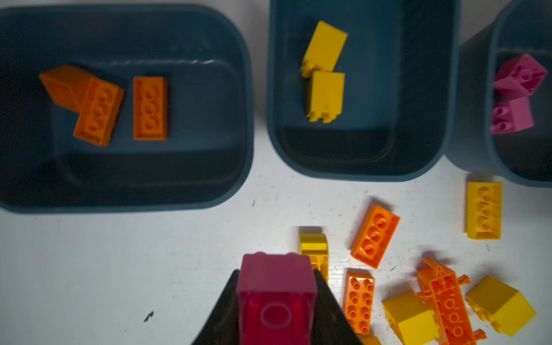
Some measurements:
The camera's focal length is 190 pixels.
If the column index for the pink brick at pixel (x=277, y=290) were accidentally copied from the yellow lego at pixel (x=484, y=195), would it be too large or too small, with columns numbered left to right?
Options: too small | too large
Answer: too large
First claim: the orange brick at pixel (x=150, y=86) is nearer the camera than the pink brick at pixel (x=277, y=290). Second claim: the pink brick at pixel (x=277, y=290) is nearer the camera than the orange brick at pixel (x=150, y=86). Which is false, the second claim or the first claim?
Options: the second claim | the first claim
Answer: the first claim
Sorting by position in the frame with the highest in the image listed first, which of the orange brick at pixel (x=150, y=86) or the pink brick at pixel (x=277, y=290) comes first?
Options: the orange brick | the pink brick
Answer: the orange brick
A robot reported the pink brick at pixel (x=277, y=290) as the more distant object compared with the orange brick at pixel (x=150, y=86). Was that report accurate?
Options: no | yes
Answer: no
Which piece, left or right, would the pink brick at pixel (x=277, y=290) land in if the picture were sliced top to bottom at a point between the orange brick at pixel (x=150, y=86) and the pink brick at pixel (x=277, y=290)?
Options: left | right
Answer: right
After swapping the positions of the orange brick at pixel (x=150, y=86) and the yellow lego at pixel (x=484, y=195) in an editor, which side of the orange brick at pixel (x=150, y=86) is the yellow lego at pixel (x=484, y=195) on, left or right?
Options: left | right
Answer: left
